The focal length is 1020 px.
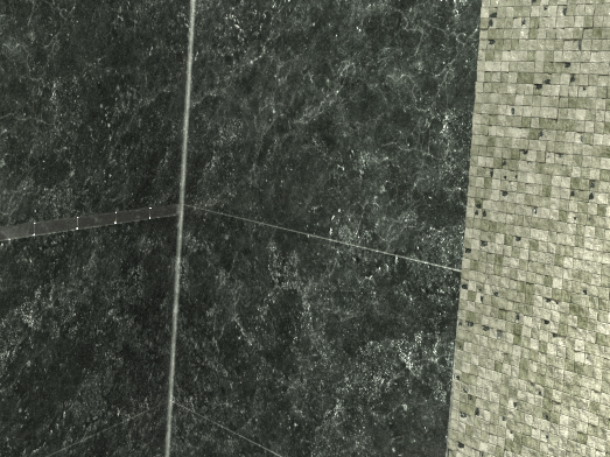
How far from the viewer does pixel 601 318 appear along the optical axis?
1.75 m

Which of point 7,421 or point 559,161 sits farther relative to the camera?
point 7,421

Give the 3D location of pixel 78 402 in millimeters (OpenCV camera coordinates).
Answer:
(-537, 415, 2504)

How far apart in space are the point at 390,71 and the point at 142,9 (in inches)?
28.6

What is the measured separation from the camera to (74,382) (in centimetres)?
248

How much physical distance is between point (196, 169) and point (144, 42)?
1.23 feet

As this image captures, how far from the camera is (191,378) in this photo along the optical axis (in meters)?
2.80

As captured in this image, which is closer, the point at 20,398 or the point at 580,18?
the point at 580,18

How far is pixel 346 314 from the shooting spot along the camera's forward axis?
229cm

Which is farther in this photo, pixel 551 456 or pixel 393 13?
pixel 393 13

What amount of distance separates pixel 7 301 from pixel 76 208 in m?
0.28

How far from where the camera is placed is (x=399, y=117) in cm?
213

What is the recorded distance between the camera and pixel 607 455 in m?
1.75

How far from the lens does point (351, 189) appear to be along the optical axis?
2262 mm

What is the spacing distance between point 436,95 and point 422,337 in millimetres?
500

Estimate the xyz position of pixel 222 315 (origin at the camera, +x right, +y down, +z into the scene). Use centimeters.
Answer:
(-21, 22, 267)

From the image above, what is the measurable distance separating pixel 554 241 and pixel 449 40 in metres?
0.47

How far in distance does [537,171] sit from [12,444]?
1.29 m

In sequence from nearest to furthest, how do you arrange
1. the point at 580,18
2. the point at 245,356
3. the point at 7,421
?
1. the point at 580,18
2. the point at 7,421
3. the point at 245,356

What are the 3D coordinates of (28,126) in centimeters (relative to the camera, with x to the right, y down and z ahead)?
(-58, -22, 222)

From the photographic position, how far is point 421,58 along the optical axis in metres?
2.08

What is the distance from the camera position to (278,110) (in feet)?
8.08

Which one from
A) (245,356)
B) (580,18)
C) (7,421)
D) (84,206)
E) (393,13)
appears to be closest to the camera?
(580,18)
